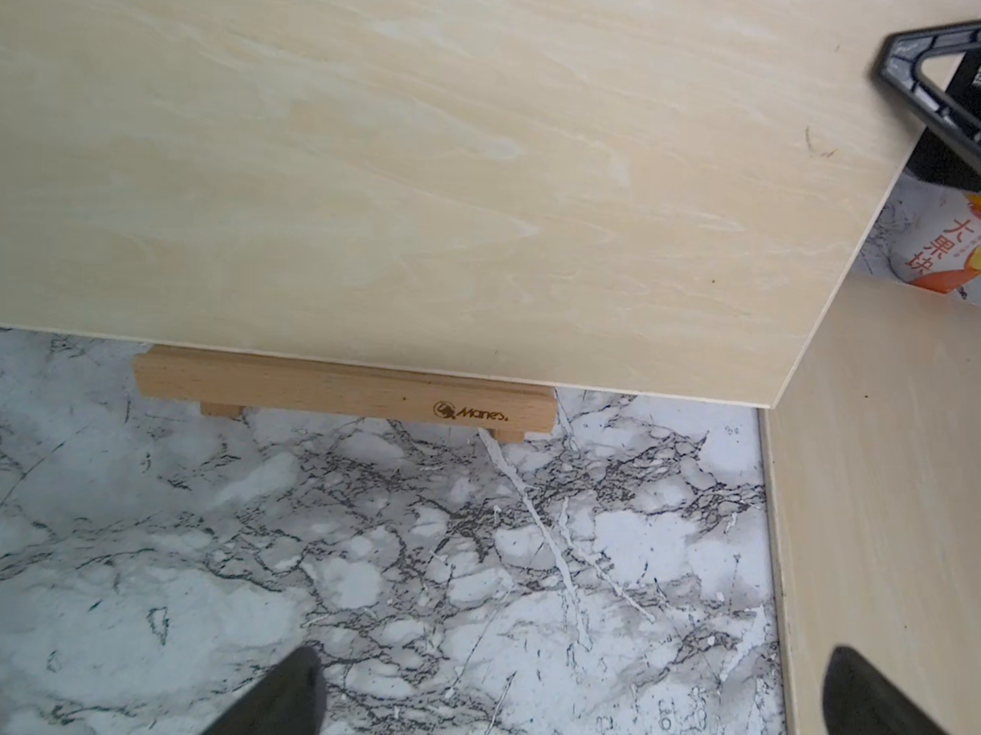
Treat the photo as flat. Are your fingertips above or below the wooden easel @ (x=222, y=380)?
Below.
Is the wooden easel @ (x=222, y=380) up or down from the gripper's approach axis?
Down.
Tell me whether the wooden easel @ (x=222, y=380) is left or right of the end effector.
Left.
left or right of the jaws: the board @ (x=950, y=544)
Right.
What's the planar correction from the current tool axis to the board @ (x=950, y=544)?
259mm to the right, 173mm down.
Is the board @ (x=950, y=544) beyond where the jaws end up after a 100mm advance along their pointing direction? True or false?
True.
